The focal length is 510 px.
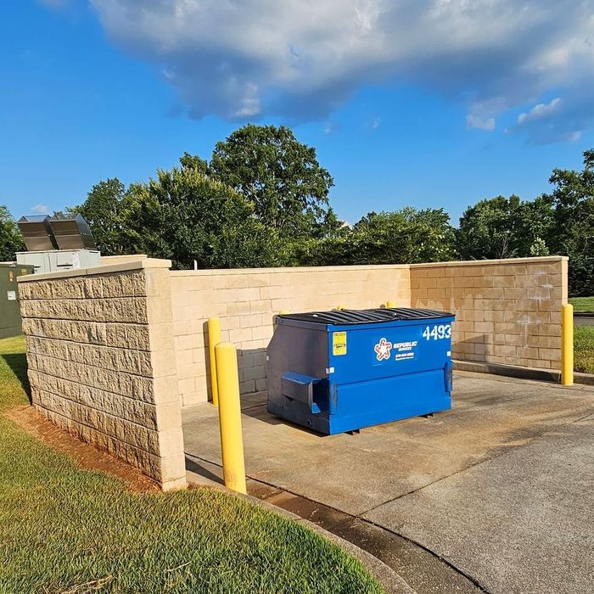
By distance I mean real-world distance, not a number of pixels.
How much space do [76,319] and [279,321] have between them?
2.51 meters

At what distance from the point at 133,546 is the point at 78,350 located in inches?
108

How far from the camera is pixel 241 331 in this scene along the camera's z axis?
8.66m

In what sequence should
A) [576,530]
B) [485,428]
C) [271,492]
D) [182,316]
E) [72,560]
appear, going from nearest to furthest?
[72,560]
[576,530]
[271,492]
[485,428]
[182,316]

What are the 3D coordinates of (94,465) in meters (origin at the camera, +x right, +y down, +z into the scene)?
(-1.88, 1.56, 4.78)

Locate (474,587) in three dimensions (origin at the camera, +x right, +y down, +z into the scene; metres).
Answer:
(1.06, 1.74, 3.07)

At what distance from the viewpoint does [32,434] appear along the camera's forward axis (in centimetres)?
581

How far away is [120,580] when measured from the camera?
281 cm

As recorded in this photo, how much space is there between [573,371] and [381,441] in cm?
456

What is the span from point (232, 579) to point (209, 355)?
5568 millimetres

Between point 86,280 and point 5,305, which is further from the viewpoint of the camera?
point 5,305

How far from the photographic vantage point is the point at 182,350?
799 centimetres

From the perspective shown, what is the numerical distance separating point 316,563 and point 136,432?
2143 mm

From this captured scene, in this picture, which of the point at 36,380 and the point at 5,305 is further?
the point at 5,305

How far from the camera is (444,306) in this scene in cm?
1043

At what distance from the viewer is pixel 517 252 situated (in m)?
32.9

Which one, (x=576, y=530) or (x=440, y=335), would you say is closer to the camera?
(x=576, y=530)

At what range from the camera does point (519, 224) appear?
32.5m

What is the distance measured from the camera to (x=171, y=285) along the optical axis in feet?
25.7

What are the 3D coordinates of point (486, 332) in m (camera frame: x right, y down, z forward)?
(3.59, 0.67, 9.75)

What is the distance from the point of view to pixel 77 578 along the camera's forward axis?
285 centimetres

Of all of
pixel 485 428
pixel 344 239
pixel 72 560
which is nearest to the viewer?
pixel 72 560

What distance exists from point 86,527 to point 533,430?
4932 millimetres
